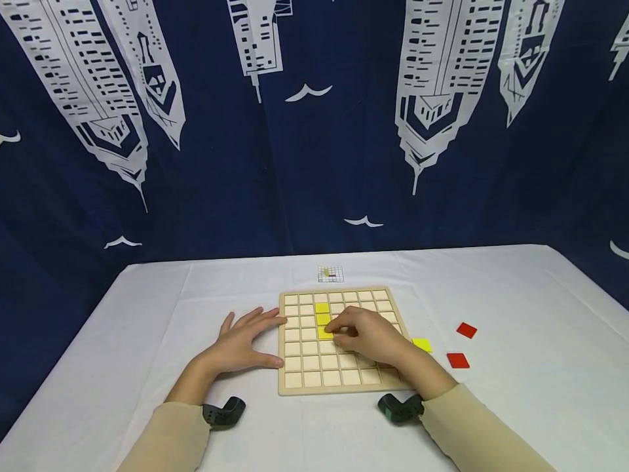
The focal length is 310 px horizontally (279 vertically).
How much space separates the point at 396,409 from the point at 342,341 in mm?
123

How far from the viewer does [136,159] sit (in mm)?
573

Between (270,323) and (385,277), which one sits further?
(385,277)

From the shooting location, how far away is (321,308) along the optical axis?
1.962 ft

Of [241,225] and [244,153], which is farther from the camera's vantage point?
[241,225]

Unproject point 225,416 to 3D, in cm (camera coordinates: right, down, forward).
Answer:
(-11.9, 26.7, 40.7)

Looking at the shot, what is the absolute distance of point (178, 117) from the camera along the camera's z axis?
0.496 meters

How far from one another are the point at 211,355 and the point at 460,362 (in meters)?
0.384

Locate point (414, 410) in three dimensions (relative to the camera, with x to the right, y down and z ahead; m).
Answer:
(0.126, 0.248, 0.410)

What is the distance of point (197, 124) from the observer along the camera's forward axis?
1.669 ft

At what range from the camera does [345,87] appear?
516mm

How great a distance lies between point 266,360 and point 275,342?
0.051m

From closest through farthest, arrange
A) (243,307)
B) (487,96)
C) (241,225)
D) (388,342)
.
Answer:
(388,342) < (487,96) < (243,307) < (241,225)

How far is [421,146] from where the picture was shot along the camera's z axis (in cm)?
57.6

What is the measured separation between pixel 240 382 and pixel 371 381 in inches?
7.84

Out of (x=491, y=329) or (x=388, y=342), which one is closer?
(x=388, y=342)

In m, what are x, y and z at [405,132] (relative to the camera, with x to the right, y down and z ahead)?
(0.159, -0.203, 0.567)

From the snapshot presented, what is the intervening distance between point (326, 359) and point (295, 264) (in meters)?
0.267

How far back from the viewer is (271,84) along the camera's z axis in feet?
1.644

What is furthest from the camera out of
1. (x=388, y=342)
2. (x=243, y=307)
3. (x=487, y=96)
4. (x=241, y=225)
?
(x=241, y=225)

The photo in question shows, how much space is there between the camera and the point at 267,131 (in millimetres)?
544

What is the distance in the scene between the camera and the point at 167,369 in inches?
19.34

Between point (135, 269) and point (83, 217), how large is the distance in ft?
0.598
